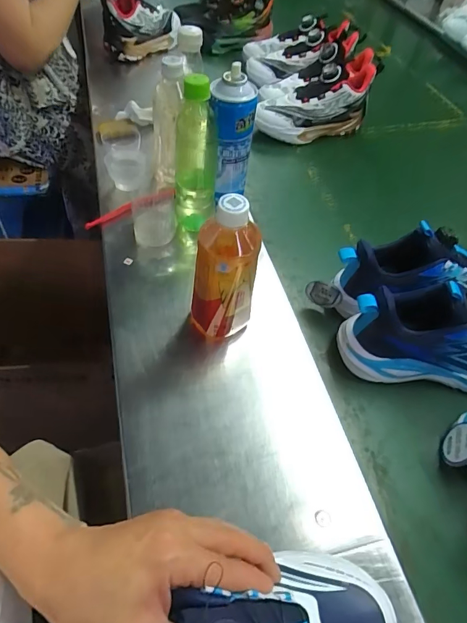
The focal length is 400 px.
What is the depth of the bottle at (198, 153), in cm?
54.2
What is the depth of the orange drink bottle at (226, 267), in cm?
44.4
